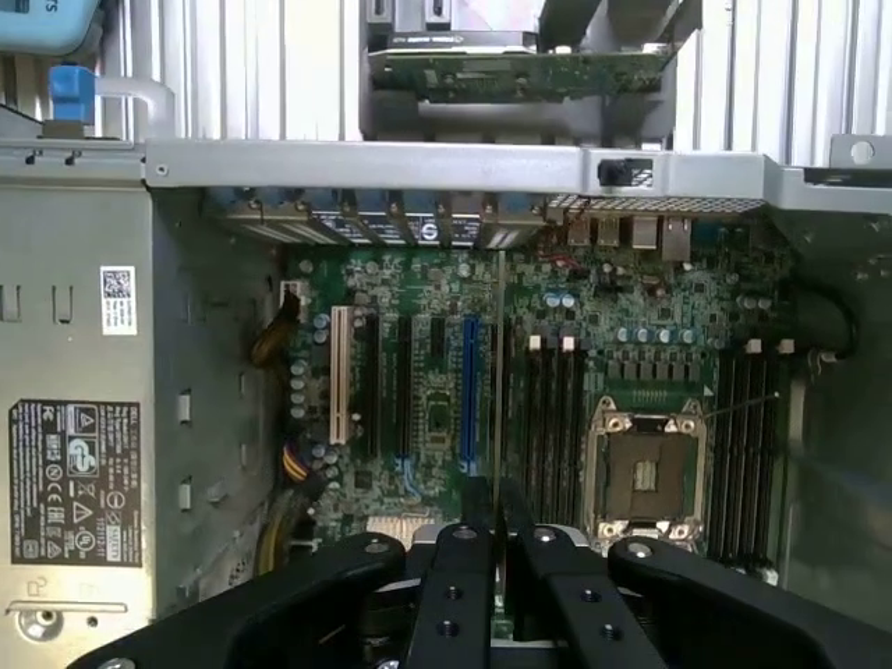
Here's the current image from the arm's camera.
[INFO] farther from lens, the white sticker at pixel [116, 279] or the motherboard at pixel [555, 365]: The motherboard
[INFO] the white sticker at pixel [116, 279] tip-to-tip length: 26 millimetres
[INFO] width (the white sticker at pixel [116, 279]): 13 millimetres
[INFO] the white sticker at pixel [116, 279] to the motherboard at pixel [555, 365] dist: 245 millimetres
